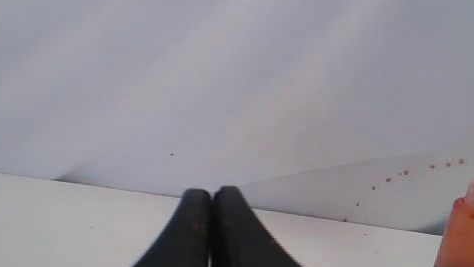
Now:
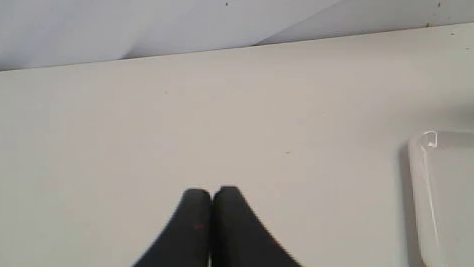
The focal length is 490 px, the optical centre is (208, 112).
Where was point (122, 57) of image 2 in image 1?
[55, 178]
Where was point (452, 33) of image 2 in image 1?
[365, 233]
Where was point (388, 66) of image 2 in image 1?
[306, 252]
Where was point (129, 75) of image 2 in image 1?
[58, 199]
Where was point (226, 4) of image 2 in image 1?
[171, 155]
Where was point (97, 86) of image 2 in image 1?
[22, 203]
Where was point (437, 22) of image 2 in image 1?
[353, 219]
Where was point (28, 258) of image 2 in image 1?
out of view
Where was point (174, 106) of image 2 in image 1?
[96, 244]
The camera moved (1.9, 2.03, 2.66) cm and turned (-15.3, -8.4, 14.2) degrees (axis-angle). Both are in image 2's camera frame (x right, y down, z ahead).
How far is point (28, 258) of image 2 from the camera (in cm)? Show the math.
Match in image 1: out of view, so can't triangulate
Depth by eye ≈ 39.4 cm
